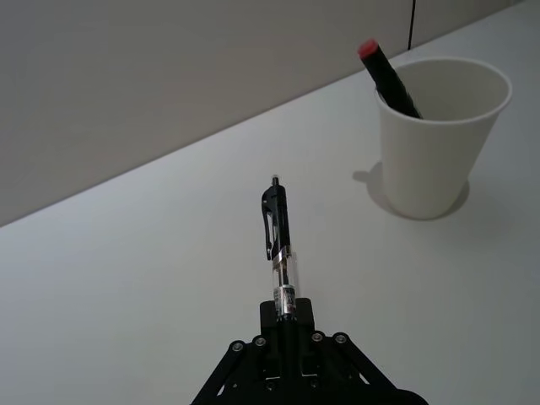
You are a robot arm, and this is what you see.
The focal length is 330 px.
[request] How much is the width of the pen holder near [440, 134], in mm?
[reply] ~92 millimetres
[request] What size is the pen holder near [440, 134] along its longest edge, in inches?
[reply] ~5.4 inches
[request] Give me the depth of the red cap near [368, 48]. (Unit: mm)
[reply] ~256 millimetres
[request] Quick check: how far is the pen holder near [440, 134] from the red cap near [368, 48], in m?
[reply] ~0.086 metres
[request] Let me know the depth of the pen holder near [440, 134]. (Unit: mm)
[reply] ~243 millimetres
